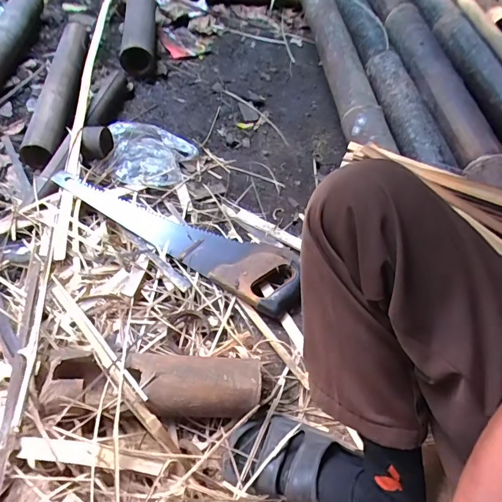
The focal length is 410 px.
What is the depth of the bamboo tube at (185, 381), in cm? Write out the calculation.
Endpoints: (128, 367), (261, 374)
Actual span ≈ 18.7 cm
Apparent span = sqrt((261 - 128)^2 + (374 - 367)^2) = 133 px
Depth = focal length * actual span / apparent span = 410 * 18.7 / 133 = 57.6 cm
